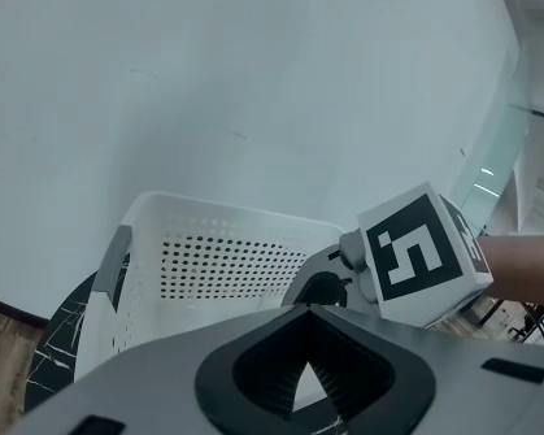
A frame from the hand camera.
Of the spot at (165, 265) and the spot at (344, 249), the camera is farther from the spot at (165, 265).
From the viewpoint of this photo, the basket at (217, 252) is 326 millimetres away.
Along the camera's viewing axis, the spot at (297, 172) is 568 millimetres out.
Seen from the camera, of the spot at (388, 187) and the spot at (284, 47) the further one is the spot at (388, 187).
The depth at the spot at (392, 181) is 676 millimetres.
The spot at (358, 90) is at a depth of 474 millimetres.
distance from the spot at (165, 265) to the basket at (217, 252) is roughly 87 millimetres
The distance of the spot at (344, 249) from the spot at (284, 47) is about 508 millimetres.
